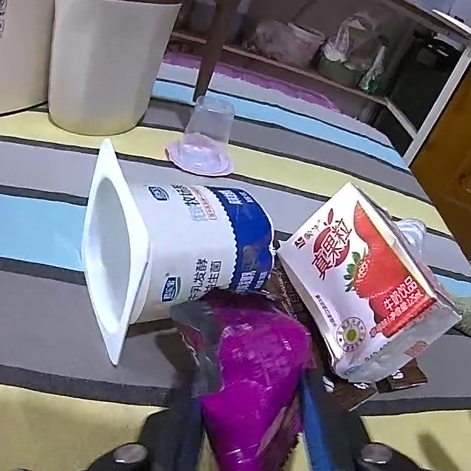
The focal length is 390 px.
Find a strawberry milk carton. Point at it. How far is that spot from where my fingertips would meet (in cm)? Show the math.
Where the fingertips would meet: at (255, 379), depth ≈ 13.1 cm
Strawberry milk carton: at (373, 280), depth ≈ 14.5 cm
Ahead = object depth - fingertip depth = 14.5 - 13.1 = 1.4 cm
Right of the fingertips ≈ 4.6 cm
Down from the fingertips ≈ -3.4 cm
Total distance = sqrt(ahead^2 + right^2 + down^2) = sqrt(1.4^2 + 4.6^2 + (-3.4)^2) = 5.9 cm
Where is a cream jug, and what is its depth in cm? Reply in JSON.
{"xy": [116, 35], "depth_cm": 18.1}
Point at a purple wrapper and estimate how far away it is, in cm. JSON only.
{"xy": [254, 393], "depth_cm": 10.0}
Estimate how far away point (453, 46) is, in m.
1.042
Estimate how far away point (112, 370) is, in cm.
13.1
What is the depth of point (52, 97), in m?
0.212
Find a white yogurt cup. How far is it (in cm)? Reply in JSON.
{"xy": [173, 255], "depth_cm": 11.8}
